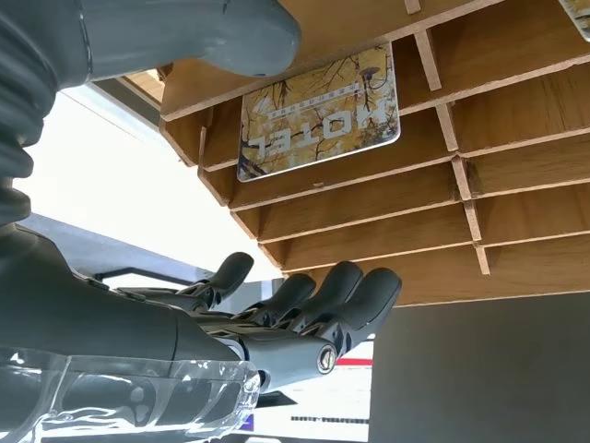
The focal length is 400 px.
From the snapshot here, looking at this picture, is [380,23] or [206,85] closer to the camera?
[380,23]

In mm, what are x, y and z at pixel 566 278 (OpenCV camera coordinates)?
(122, 25, 175)

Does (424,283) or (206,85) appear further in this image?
(424,283)

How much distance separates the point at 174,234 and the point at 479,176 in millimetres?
442

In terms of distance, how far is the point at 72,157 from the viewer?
28.4cm

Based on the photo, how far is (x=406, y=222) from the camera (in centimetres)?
19.0

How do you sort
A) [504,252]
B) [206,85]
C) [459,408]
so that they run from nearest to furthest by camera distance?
[206,85]
[504,252]
[459,408]

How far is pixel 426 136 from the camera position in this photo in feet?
0.488

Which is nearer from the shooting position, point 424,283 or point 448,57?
point 448,57

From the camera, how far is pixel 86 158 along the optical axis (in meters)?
0.285

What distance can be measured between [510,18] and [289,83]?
0.235 feet

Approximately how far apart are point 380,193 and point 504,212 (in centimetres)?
5.4

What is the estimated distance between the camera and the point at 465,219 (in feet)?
0.579

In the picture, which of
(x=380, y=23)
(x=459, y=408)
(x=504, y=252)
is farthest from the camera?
(x=459, y=408)

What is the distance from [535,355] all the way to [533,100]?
17.1cm

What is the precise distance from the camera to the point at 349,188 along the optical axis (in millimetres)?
183

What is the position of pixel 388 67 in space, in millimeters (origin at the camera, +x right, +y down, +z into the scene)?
(27, -44, 113)

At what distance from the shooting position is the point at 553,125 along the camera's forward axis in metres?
0.128

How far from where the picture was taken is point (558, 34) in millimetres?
113

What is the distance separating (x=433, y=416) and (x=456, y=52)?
21.1 cm

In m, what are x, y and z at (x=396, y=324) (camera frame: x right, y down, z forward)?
(0.071, 0.072, 0.274)

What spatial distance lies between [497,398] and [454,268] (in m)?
0.098

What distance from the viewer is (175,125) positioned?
0.163 meters
